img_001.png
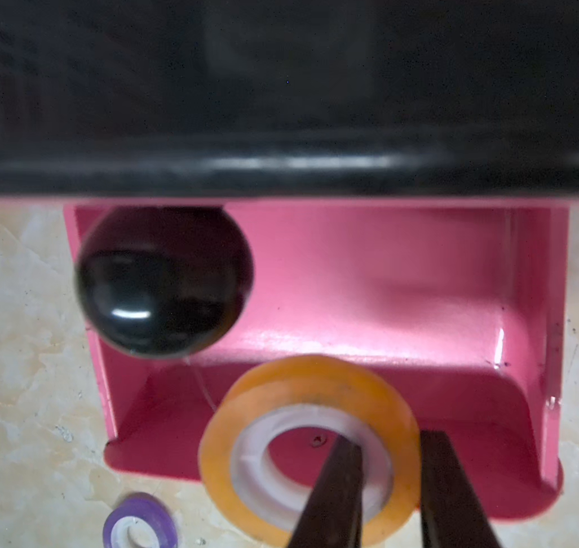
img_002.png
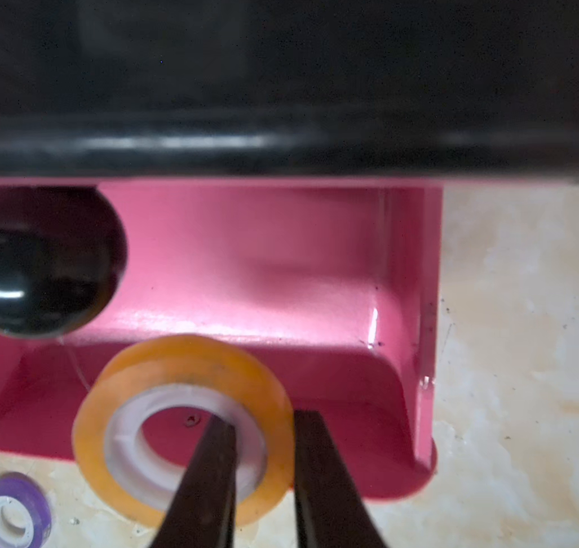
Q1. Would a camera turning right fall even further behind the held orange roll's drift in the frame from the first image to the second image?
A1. Yes.

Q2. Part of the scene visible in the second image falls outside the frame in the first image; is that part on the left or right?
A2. Right.

